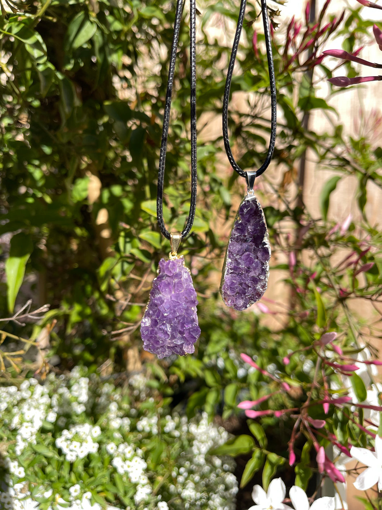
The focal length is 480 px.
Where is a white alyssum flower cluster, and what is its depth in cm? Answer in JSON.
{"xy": [78, 441], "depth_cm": 23.4}
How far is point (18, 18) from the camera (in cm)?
19.9
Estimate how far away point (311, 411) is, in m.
0.218
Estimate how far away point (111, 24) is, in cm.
22.1
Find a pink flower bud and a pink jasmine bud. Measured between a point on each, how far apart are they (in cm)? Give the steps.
Pink flower bud: at (342, 366), depth ≈ 20.5 cm
Pink jasmine bud: at (253, 402), depth ≈ 23.0 cm
Difference across the image ≈ 4.2 cm
Depth difference = 23.0 - 20.5 = 2.5 cm
Distance = √(difference across the image² + depth difference²) = √(4.2² + 2.5²) = 4.9 cm
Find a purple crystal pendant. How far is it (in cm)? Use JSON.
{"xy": [246, 257], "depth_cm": 19.1}
